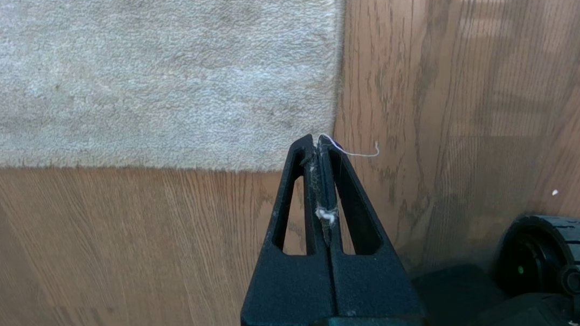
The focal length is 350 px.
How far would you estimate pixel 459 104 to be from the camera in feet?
1.416

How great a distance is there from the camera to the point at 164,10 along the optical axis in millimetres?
384

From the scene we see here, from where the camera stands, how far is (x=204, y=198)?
1.657 feet

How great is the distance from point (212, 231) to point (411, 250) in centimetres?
30.5

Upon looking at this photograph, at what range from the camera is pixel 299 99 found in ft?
1.366

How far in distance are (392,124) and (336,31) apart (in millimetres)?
138

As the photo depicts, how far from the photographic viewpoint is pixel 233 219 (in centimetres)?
52.0

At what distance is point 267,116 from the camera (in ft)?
1.390

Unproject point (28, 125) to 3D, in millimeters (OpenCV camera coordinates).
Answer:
(-350, -50, 457)

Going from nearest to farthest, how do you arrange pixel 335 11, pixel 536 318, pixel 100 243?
1. pixel 536 318
2. pixel 335 11
3. pixel 100 243

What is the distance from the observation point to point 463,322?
363 mm

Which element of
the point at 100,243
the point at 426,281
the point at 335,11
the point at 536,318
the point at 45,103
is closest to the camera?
the point at 536,318

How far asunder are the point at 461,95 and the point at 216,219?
14.65 inches

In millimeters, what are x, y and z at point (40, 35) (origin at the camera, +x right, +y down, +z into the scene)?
(-293, -149, 402)

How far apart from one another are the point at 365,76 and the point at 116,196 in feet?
1.278

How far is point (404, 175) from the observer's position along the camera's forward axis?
1.567 ft

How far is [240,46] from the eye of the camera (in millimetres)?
397

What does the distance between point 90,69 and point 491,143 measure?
51.1cm

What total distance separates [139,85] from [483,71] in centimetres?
41.2

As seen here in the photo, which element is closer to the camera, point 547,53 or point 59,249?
point 547,53

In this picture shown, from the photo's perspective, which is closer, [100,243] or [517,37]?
[517,37]

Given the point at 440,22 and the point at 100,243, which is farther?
the point at 100,243

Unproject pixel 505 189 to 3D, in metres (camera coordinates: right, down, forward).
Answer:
(0.298, 0.037, 0.482)
